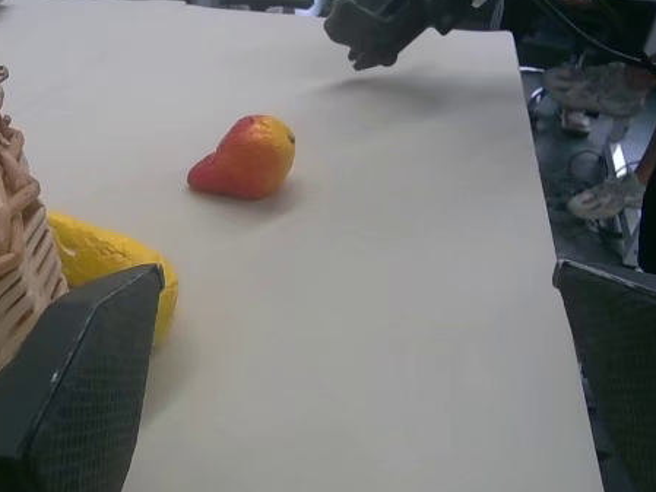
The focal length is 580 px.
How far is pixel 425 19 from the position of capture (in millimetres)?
464

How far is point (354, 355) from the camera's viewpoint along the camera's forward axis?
0.24 m

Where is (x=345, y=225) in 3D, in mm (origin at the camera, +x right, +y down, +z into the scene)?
(9, -11, 325)

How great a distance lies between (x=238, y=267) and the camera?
285mm

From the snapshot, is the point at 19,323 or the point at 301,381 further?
the point at 301,381

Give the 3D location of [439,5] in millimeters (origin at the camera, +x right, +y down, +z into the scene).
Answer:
(87, -189, 453)

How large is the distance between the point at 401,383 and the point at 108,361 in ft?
0.57

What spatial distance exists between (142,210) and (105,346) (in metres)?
0.26

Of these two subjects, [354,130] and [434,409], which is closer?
[434,409]

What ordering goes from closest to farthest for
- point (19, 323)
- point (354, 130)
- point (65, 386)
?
point (65, 386) < point (19, 323) < point (354, 130)

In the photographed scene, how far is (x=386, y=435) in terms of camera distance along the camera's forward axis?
21.2 cm

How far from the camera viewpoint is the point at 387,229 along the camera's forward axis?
1.060ft

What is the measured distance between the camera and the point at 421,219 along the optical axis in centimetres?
33.4

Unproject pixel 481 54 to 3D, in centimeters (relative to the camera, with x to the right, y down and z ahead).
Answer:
(15.7, -19.7, 59.8)

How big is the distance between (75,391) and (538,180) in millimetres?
366

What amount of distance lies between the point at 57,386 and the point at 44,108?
42.7 cm

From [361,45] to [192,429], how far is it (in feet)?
1.24

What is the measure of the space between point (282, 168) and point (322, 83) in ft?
0.60

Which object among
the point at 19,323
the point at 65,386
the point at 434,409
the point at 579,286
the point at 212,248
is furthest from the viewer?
the point at 212,248

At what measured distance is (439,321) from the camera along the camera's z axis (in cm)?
26.4

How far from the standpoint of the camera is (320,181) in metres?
0.36

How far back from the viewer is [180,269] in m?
0.28

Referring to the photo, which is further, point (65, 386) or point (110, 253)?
point (110, 253)
